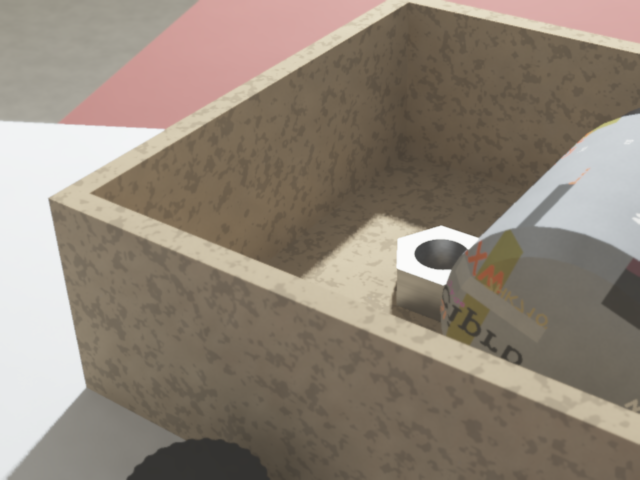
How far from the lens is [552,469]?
240mm

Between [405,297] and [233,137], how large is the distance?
0.084 m

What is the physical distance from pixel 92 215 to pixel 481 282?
11.3 cm

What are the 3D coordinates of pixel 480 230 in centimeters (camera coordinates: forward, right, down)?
(42.0, 6.5, -0.4)

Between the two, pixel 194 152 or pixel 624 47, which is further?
pixel 624 47

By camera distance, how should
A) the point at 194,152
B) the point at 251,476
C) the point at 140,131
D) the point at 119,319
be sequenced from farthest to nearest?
the point at 140,131 → the point at 194,152 → the point at 119,319 → the point at 251,476

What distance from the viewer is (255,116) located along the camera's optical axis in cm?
37.0

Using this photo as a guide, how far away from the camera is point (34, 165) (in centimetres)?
48.1

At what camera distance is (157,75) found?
56.5cm

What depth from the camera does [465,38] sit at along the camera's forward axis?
1.400ft

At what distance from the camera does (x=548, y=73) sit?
41.2 cm

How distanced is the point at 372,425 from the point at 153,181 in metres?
0.115

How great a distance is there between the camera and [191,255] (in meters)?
0.284

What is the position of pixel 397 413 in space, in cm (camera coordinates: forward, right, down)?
(26.3, 2.0, 4.4)

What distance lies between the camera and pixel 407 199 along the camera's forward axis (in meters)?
0.442

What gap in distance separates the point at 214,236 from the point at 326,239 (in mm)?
61

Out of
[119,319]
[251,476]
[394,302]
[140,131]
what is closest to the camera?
[251,476]

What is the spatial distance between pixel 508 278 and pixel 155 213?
12.2 cm

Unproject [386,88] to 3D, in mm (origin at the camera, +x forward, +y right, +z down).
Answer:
(442, 28, -64)

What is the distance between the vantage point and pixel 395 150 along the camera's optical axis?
1.527 feet

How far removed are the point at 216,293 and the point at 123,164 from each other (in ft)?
0.218

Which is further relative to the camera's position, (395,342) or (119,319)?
(119,319)

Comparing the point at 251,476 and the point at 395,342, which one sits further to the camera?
the point at 251,476
